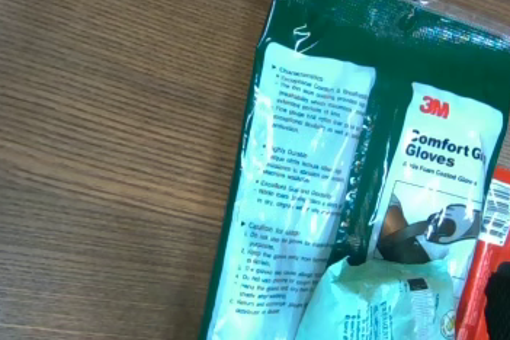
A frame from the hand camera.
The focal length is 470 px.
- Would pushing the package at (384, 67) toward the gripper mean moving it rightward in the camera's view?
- No
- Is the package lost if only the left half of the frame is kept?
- Yes
